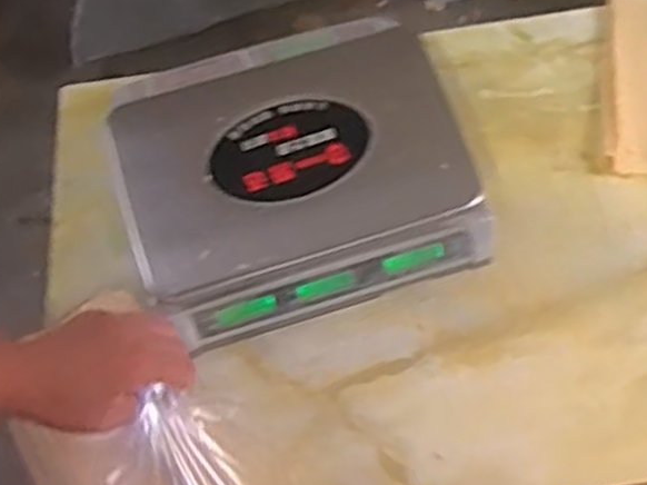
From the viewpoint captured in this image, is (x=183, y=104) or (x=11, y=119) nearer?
(x=183, y=104)

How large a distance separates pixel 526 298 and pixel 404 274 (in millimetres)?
128

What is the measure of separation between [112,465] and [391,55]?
468mm

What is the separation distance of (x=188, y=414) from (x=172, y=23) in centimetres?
147.2

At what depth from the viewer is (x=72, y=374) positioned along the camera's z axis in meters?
0.577

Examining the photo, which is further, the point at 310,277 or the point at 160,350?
the point at 310,277

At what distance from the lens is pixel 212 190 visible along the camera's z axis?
81.1 centimetres

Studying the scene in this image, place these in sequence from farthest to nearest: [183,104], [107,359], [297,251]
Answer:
[183,104] > [297,251] > [107,359]

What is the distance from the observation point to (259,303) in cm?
79.6

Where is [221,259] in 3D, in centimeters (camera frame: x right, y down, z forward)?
(-9.1, 1.5, 76.6)

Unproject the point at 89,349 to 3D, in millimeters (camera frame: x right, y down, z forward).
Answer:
(-157, 72, 581)

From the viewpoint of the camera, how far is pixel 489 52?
3.244ft

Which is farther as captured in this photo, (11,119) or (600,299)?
(11,119)

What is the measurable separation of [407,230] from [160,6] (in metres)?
1.283

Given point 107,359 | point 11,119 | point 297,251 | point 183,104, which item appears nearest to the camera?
point 107,359

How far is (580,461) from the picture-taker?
75.9 cm

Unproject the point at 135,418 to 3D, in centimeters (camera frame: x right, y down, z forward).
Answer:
(-13.3, 12.4, 61.4)

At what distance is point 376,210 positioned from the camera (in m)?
0.777

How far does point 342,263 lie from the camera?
0.787m

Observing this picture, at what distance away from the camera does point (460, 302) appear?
0.839 meters

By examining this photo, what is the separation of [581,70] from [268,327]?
1.551 feet

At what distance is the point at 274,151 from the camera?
0.822 metres

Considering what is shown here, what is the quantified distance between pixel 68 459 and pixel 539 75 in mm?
649
